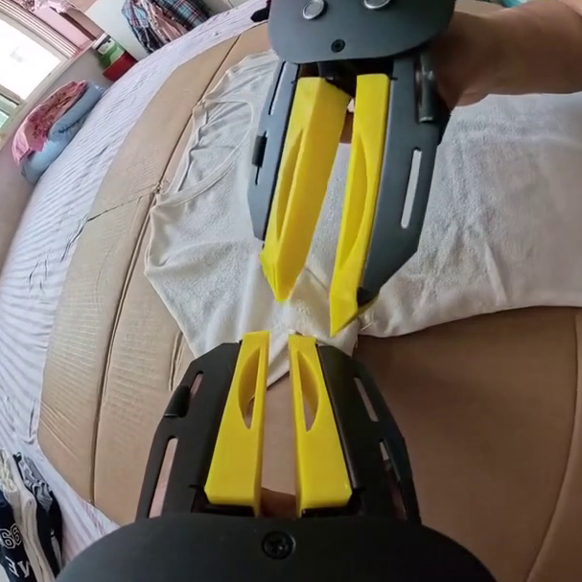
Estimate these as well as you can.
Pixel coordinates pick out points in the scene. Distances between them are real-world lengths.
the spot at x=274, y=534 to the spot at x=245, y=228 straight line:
0.316 m
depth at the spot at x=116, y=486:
0.280 m
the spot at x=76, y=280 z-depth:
0.508 m
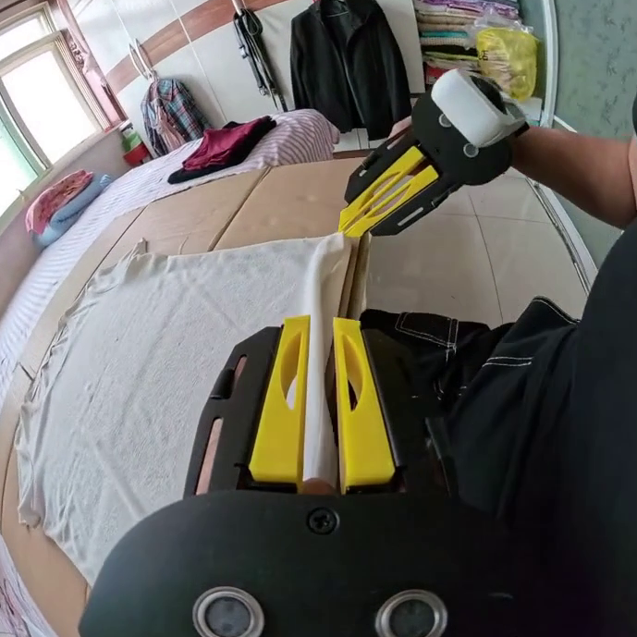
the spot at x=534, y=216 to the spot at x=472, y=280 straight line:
0.858 m
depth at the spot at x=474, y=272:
1.225 m
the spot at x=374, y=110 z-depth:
1.427 m
